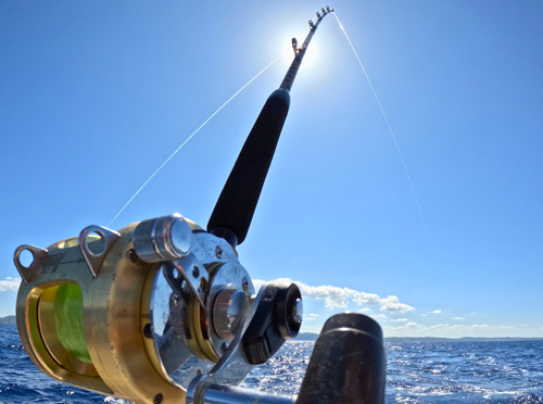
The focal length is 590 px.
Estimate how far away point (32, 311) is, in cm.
59.8
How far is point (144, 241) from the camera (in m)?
0.488
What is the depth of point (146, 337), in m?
0.498
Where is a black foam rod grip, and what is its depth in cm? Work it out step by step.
Location: (250, 172)
Endpoints: (224, 237), (283, 89)
Apparent span = √((283 - 224)² + (237 - 89)²) = 159 px
Actual span ≈ 22.0 cm
Depth = focal length · actual span / apparent span = 590 · 22.0 / 159 = 81.6 cm
